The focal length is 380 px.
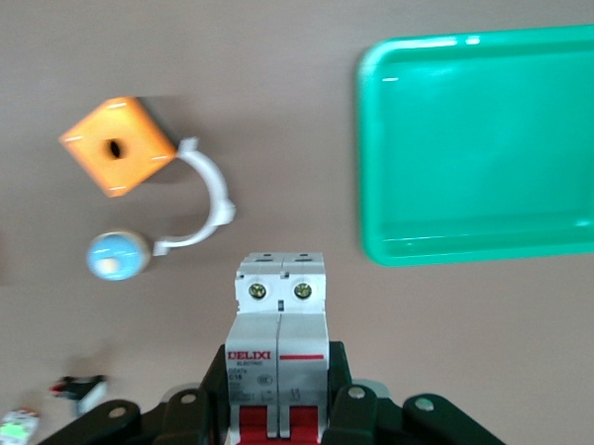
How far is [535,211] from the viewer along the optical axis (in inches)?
19.03

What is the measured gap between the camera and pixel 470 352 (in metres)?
0.557

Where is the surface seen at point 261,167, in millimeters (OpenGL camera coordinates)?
(-42, 66, -463)

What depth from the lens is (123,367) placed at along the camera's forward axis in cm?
56.1

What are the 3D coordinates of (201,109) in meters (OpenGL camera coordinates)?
(-0.109, 0.130, -0.440)

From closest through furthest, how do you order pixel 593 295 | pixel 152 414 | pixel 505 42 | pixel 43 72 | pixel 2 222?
pixel 152 414, pixel 505 42, pixel 43 72, pixel 2 222, pixel 593 295

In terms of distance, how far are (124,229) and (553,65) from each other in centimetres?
54.8

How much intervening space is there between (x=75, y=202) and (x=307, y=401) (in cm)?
44.9

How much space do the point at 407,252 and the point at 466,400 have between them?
291 millimetres

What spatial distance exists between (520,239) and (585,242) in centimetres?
7.9

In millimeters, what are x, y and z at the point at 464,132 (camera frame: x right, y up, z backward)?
(200, 108, -450)

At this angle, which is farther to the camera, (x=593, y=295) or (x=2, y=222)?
(x=593, y=295)

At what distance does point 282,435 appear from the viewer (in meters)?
0.131

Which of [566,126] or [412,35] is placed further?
[566,126]

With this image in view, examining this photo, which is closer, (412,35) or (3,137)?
(412,35)

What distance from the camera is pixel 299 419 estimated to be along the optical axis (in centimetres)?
13.3

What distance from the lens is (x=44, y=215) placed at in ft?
1.578

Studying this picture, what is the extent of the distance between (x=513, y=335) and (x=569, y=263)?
129 mm

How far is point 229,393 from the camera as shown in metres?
0.136

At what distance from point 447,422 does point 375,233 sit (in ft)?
1.241

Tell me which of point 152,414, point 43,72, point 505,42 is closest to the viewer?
point 152,414

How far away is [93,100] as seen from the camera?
436 millimetres

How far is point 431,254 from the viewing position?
1.567 ft
